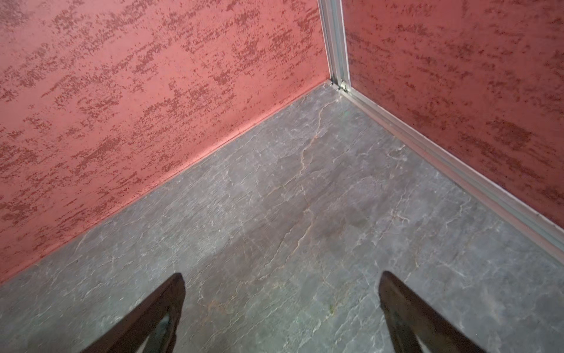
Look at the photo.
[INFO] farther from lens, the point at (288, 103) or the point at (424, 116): The point at (288, 103)
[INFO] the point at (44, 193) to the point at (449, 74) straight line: 29.8 inches
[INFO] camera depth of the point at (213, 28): 13.9 inches
